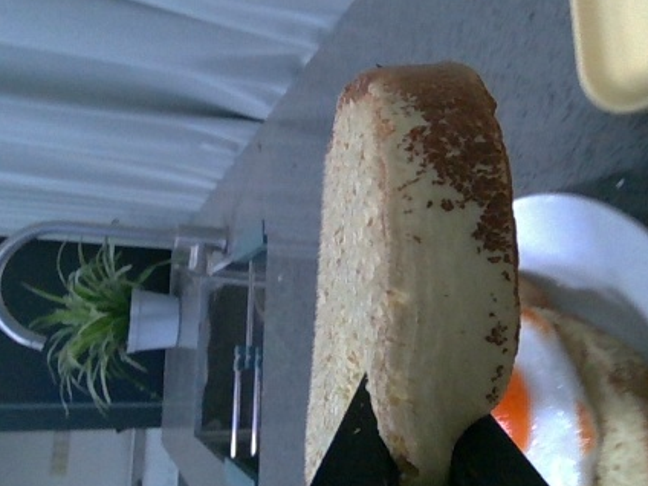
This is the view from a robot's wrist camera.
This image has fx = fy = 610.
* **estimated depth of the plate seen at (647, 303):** 7.7 inches.
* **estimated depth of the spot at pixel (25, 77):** 28.8 inches.
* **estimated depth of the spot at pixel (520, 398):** 8.6 inches.
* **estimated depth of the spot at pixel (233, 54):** 27.6 inches.
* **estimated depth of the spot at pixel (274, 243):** 31.2 inches.
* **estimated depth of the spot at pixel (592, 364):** 8.0 inches.
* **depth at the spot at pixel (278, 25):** 24.6 inches.
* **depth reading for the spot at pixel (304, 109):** 27.6 inches.
